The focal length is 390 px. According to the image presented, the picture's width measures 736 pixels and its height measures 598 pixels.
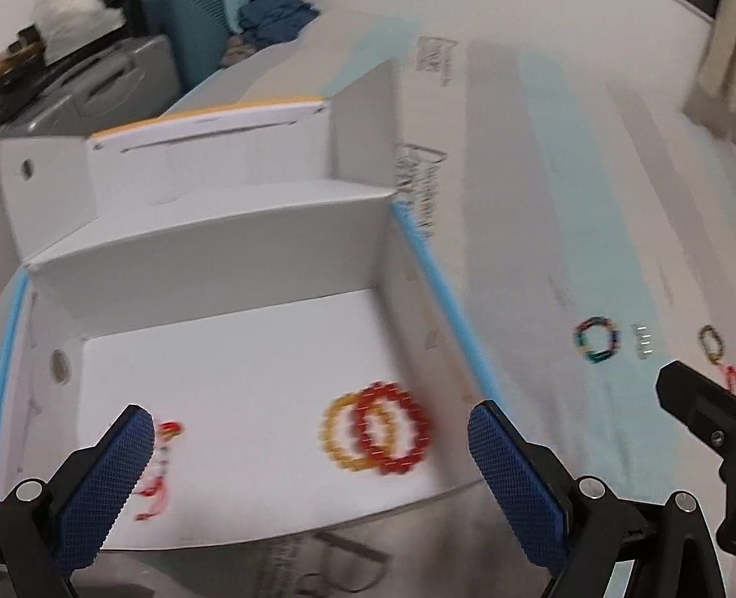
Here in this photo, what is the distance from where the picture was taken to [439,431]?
0.308 metres

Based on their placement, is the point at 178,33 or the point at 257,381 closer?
the point at 257,381

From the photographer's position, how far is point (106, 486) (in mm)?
69

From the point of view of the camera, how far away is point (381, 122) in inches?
13.23

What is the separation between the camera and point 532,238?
19.29 inches

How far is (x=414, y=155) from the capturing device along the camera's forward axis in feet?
1.932

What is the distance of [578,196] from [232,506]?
2.127ft

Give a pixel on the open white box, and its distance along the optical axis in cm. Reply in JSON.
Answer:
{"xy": [250, 279], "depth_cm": 34.8}

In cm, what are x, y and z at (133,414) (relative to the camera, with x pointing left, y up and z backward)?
(6.2, -3.1, -8.8)

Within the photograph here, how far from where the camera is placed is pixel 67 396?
27.5 centimetres

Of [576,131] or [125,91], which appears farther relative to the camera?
[576,131]

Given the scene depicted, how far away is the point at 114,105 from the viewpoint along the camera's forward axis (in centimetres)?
58.1

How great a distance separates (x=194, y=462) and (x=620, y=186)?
2.631ft

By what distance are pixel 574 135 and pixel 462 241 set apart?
505 mm

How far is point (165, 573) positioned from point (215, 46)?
1.095 metres

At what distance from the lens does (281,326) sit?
37.2 centimetres

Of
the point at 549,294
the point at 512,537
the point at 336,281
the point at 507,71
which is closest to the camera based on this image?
the point at 512,537

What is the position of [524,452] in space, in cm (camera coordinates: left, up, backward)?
(-3.8, -3.6, -8.3)
